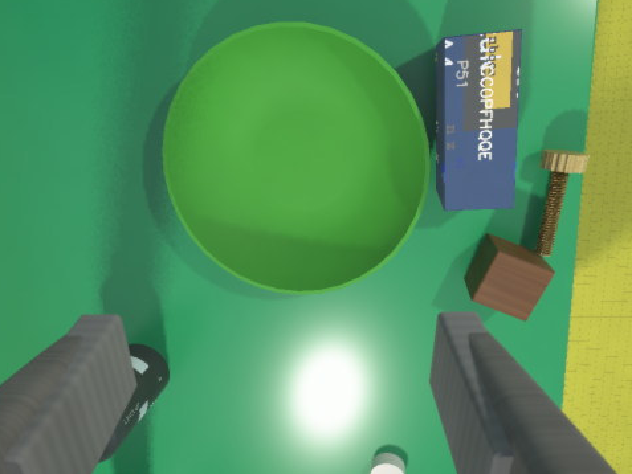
Which would the camera see as farther away: the spot at pixel (x=582, y=287) or the bowl @ (x=296, y=158)? the spot at pixel (x=582, y=287)
Camera distance of the box @ (x=477, y=119)? (Unit: cm) around 26.2cm
which of the bolt @ (x=555, y=192) and the cap @ (x=387, y=472) does the camera see from farther away the cap
